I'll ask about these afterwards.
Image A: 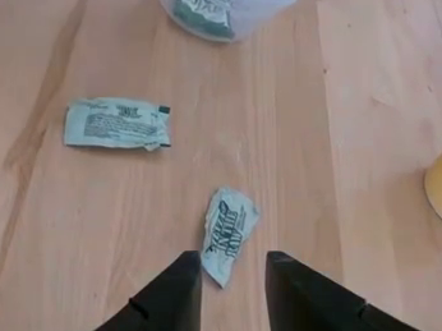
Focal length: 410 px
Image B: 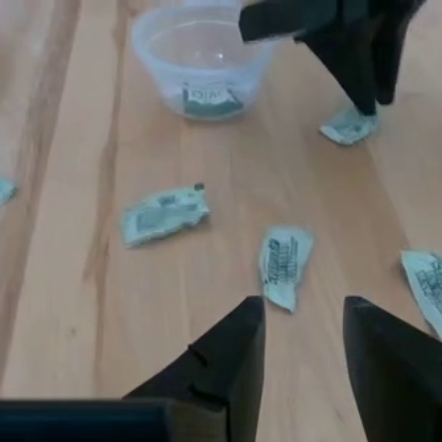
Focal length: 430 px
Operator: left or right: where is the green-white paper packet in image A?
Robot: left
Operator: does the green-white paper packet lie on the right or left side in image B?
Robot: right
